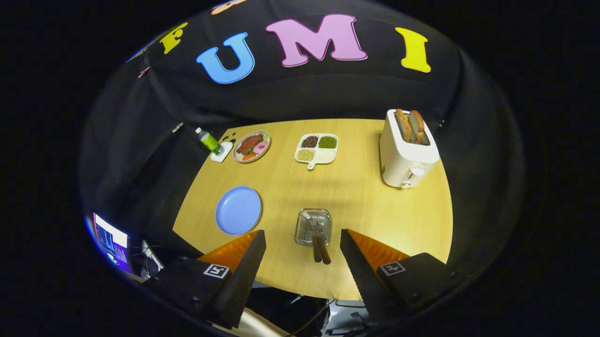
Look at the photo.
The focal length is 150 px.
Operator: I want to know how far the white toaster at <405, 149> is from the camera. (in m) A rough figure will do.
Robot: Approx. 0.28 m.
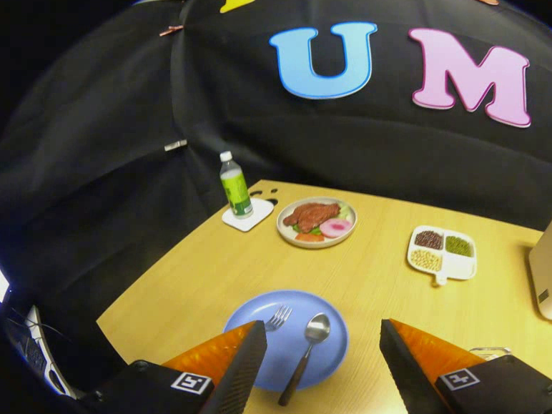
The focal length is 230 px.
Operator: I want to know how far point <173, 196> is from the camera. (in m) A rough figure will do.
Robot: Approx. 0.99 m.
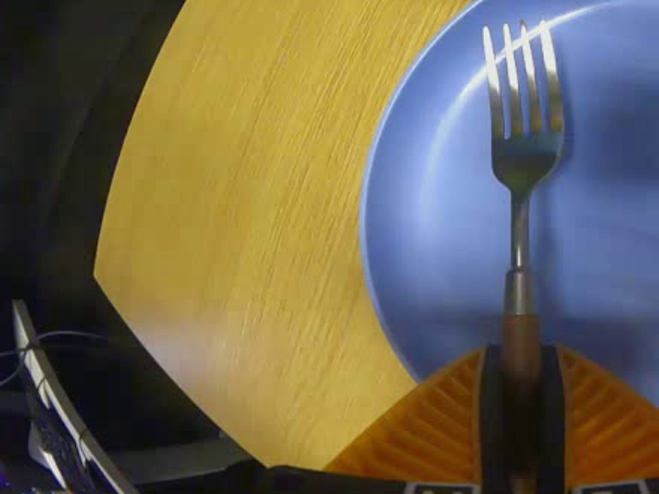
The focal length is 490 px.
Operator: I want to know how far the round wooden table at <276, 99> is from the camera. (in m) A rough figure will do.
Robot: Approx. 0.28 m.
